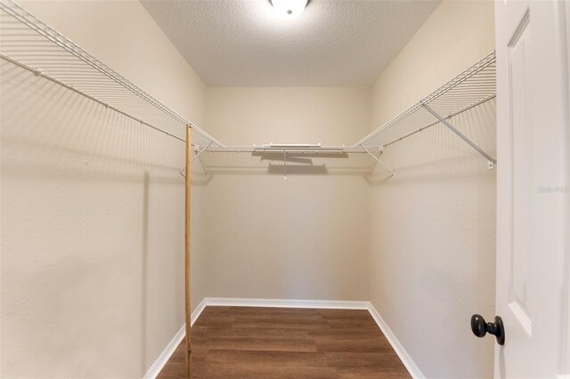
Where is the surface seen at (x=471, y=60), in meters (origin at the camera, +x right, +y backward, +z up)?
(0.95, -1.14, 0.65)

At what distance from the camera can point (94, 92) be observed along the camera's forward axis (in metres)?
1.09

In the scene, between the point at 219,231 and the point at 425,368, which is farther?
the point at 219,231

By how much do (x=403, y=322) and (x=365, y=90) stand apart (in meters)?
2.37

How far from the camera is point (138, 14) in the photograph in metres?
1.42

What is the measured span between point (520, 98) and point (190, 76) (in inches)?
93.1

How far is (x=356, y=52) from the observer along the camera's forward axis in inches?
77.1

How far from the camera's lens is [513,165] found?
59 centimetres

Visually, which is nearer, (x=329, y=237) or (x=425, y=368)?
(x=425, y=368)

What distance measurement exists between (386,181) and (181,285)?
213 cm

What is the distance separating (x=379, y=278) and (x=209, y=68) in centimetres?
272

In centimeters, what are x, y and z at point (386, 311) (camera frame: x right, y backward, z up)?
(97, -216, -117)

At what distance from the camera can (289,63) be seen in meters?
2.12

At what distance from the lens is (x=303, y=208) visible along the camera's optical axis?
2.62 m

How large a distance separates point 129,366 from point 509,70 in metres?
2.22

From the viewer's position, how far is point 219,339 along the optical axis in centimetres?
202

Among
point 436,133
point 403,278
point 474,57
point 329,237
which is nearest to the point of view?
point 474,57

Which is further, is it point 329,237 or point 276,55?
point 329,237

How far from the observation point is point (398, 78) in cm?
197

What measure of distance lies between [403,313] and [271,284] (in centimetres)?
136

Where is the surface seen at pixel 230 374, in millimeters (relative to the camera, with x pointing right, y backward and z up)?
(-399, -1642, -1345)

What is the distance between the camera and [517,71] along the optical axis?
58 centimetres

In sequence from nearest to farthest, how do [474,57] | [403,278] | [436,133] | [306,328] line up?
1. [474,57]
2. [436,133]
3. [403,278]
4. [306,328]
